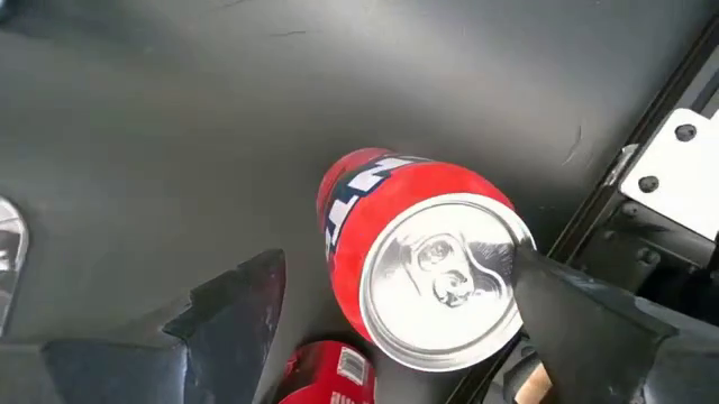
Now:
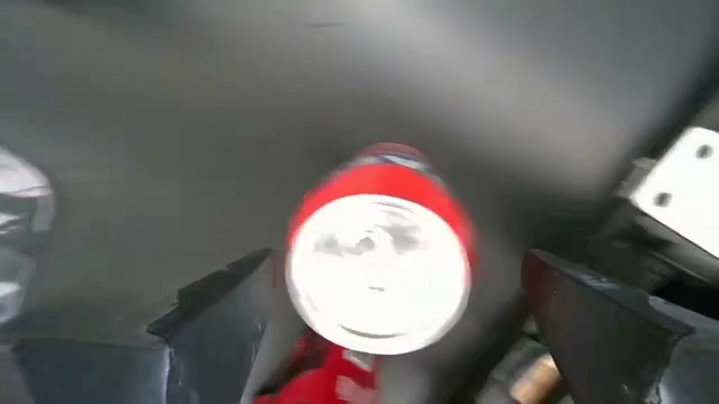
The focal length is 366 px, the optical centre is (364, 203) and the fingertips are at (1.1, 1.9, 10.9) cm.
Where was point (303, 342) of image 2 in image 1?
[295, 361]
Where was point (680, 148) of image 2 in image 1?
[663, 131]
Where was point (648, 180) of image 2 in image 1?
[634, 165]
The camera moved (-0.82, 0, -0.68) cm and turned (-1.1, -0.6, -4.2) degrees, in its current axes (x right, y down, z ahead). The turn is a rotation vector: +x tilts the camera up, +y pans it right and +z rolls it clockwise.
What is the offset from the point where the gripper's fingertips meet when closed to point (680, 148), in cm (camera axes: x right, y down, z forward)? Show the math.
Same point in image 1: (663, 131)
Lens distortion: small
Corrected for the turn = (663, 131) rotated by (1.1, 0.6, 4.2) degrees = (675, 146)
Shift in x = 675 - 680 = -5 px, too small to triangulate
Depth by eye ~ 18.9 cm
Right of the camera ~ 16.6 cm
Down from the camera ~ -2.9 cm
Offset = (right, down, depth) - fingertips = (16.6, -2.9, 18.9) - (1.1, 1.9, 10.9) = (15.5, -4.8, 8.0) cm
Between the fingers? no
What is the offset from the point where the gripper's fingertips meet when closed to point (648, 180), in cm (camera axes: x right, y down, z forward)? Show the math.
Same point in image 1: (634, 165)
Lens distortion: small
Corrected for the turn = (634, 165) rotated by (1.1, 0.6, 4.2) degrees = (643, 178)
Shift in x = 643 - 648 = -5 px, too small to triangulate
Depth by eye ~ 19.5 cm
Right of the camera ~ 15.4 cm
Down from the camera ~ -1.3 cm
Offset = (right, down, depth) - fingertips = (15.4, -1.3, 19.5) - (1.1, 1.9, 10.9) = (14.3, -3.2, 8.6) cm
Between the fingers? no
